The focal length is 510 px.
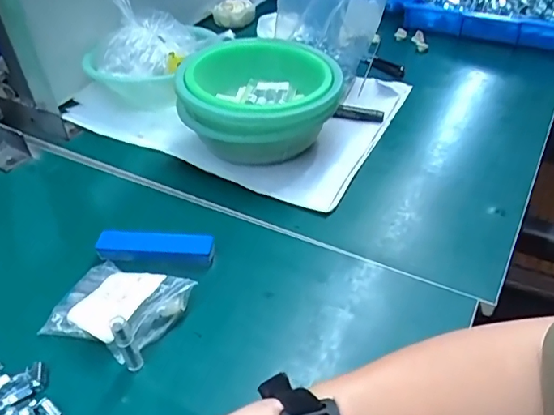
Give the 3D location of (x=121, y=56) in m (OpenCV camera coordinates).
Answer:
(-0.204, -0.198, 0.665)

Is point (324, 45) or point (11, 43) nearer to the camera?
point (11, 43)

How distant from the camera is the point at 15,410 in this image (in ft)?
1.220

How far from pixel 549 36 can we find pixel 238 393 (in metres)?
0.650

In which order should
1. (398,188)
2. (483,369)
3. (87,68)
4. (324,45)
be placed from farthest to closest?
(324,45) > (87,68) > (398,188) > (483,369)

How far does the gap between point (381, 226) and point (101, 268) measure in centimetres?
27.6

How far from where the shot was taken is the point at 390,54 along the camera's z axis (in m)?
0.760

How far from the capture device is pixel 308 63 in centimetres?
61.5

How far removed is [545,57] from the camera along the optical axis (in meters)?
0.709

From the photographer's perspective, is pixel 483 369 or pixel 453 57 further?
pixel 453 57

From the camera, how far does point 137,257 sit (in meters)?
0.487

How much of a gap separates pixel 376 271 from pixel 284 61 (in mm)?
293

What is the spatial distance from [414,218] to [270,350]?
21.0 cm

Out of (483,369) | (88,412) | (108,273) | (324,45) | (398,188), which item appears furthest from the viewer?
(324,45)

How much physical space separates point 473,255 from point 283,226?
0.184 metres

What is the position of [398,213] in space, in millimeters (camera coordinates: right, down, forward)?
(126, 6, 525)

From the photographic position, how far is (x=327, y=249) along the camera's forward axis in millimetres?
490

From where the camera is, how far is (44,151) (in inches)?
24.97

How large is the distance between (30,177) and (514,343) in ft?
1.756

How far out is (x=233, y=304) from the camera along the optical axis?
0.446m

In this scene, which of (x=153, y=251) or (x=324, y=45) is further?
(x=324, y=45)

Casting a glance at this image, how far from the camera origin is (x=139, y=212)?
1.835 ft

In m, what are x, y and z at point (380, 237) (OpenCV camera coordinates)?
(0.102, 0.029, 0.499)
